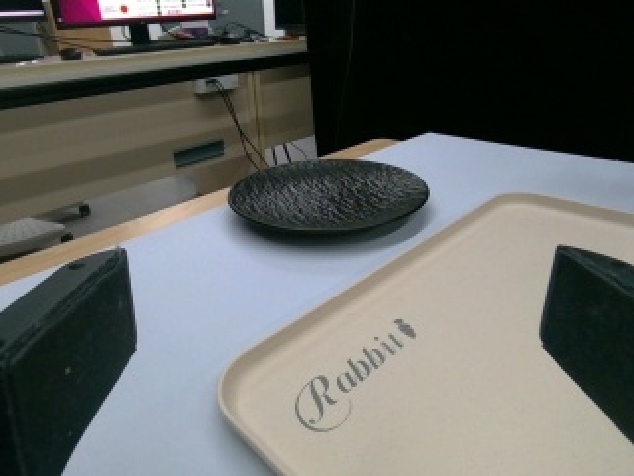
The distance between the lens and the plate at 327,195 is 46.7cm.
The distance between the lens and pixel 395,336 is 27.1cm.
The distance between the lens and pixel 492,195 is 48.1cm.
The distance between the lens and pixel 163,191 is 213.0cm.
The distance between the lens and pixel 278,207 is 43.2cm.
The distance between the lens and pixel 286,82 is 170.5cm.
